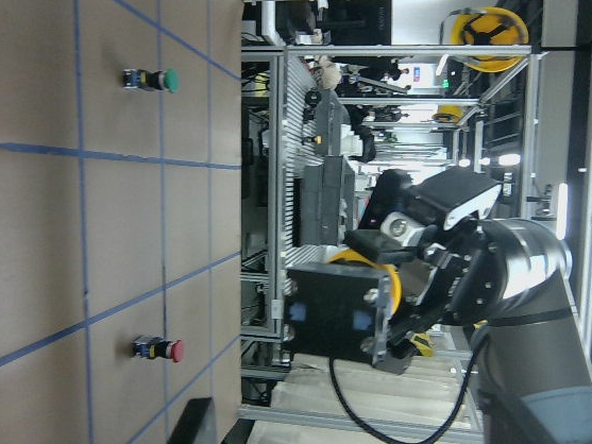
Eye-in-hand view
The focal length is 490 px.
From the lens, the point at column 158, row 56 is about 90.0 cm away.
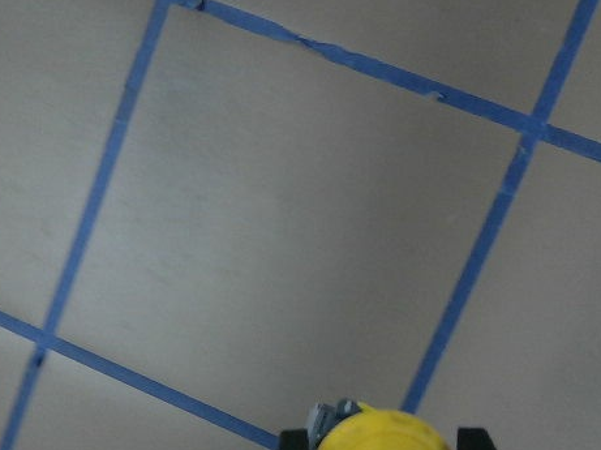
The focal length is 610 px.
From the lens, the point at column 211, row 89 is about 38.1 cm away.
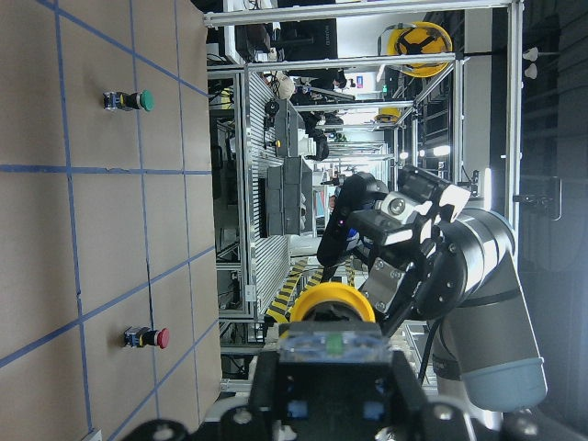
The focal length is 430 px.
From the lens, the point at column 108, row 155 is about 77.4 cm away.
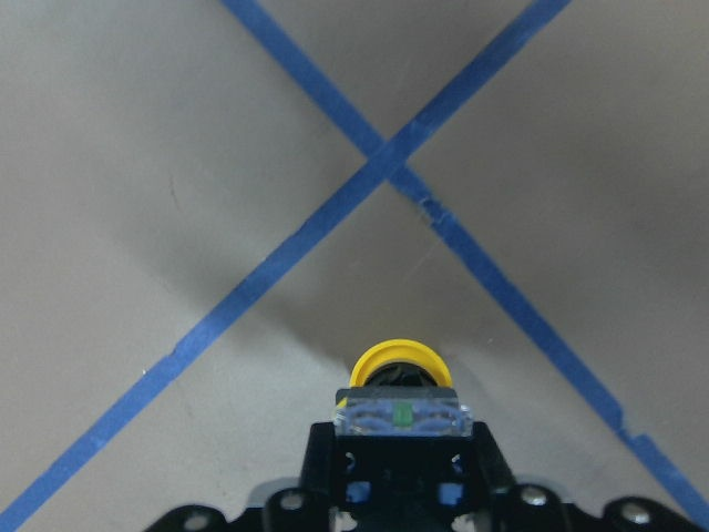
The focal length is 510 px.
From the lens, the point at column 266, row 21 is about 19.8 cm away.
